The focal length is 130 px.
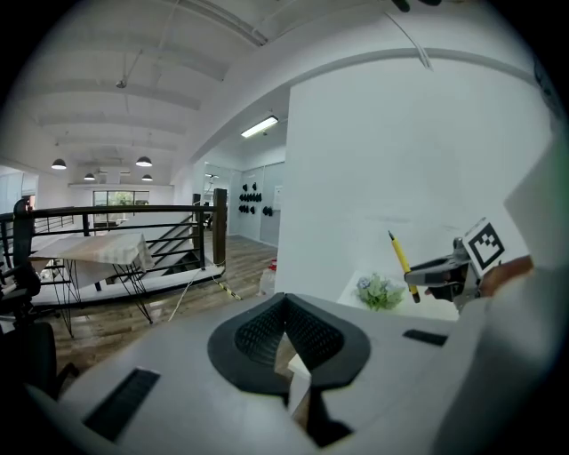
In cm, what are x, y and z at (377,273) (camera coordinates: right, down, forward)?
(49.0, 24.5, 60.4)

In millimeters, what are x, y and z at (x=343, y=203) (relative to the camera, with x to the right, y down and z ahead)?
(332, -128, 709)

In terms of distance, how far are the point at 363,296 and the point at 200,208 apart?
6.234 feet

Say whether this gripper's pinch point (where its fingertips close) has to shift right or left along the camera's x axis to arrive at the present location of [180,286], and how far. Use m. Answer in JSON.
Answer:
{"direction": "left", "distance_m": 1.358}

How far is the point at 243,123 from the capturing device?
1.517 m

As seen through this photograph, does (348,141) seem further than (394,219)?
Yes

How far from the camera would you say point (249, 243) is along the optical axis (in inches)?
157.75

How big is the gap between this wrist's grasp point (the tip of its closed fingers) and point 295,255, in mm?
834

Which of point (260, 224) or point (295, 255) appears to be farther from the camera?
point (260, 224)

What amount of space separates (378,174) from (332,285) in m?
0.683

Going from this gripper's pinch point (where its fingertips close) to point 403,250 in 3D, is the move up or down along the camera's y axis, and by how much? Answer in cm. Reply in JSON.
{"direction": "down", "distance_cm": 6.1}

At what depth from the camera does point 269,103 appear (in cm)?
111.9

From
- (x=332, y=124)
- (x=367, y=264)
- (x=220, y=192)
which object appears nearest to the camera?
(x=367, y=264)

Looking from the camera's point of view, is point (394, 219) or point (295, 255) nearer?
point (394, 219)

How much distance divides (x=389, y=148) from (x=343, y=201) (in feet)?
1.242

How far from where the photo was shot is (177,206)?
1.404m

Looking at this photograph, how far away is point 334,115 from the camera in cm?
68.2

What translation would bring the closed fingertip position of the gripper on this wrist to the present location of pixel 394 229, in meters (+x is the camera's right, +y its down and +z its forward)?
(0.532, -0.039, 0.443)

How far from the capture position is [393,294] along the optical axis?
33.0 cm

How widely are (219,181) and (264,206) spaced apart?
6.237 ft

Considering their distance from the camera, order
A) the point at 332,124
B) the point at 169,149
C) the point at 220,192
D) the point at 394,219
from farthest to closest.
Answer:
the point at 169,149 → the point at 220,192 → the point at 332,124 → the point at 394,219

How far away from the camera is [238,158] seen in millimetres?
4438

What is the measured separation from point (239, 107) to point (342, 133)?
1395 mm

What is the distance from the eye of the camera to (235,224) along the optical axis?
4.924 metres

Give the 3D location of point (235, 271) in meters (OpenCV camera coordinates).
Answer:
(-0.827, 0.754, 2.129)

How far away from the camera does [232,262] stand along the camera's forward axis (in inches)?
97.25

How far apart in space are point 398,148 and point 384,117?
206 mm
